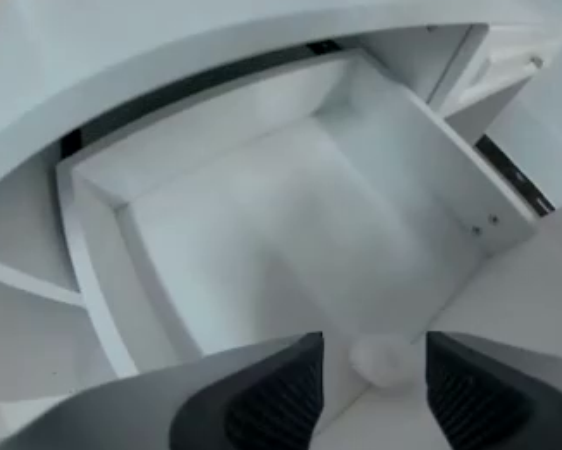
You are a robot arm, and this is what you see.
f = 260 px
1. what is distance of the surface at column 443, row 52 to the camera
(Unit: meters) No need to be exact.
0.19 m
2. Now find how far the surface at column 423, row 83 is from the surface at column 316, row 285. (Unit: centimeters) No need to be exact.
25 cm
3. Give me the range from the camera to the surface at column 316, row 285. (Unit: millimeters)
244 mm
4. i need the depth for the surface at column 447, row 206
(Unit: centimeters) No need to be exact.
26 cm
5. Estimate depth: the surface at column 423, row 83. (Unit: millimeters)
235 mm
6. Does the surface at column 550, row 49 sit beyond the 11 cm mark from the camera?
yes
